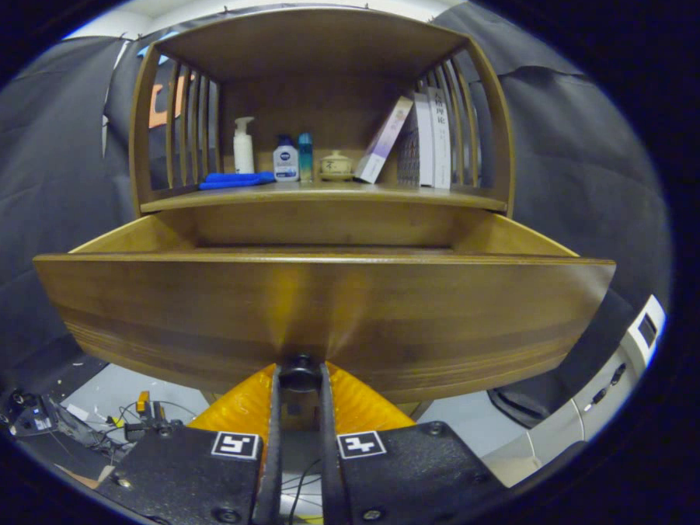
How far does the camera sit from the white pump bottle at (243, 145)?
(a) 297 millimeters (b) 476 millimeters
b
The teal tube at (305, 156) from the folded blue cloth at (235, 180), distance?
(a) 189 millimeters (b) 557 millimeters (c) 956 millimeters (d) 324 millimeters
a
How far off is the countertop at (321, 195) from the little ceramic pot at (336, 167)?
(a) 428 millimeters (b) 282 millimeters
b
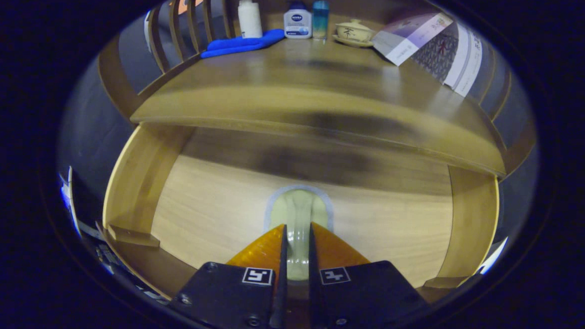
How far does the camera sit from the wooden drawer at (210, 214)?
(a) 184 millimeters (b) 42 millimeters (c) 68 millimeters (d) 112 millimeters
a
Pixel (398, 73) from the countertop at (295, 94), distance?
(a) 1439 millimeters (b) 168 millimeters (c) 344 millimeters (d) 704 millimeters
b
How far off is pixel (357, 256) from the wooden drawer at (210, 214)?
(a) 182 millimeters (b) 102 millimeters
a
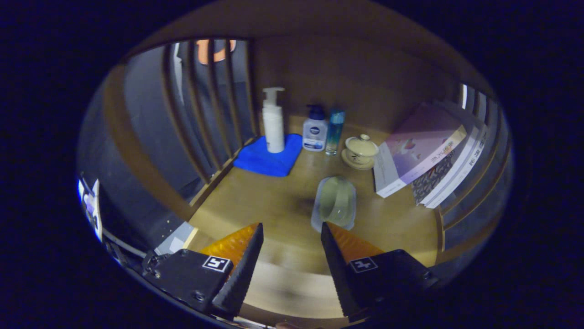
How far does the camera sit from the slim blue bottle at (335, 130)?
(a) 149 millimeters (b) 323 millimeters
b
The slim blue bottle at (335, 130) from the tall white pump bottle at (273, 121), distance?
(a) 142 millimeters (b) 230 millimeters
a
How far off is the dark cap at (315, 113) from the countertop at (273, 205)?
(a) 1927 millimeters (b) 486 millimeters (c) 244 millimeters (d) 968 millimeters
c
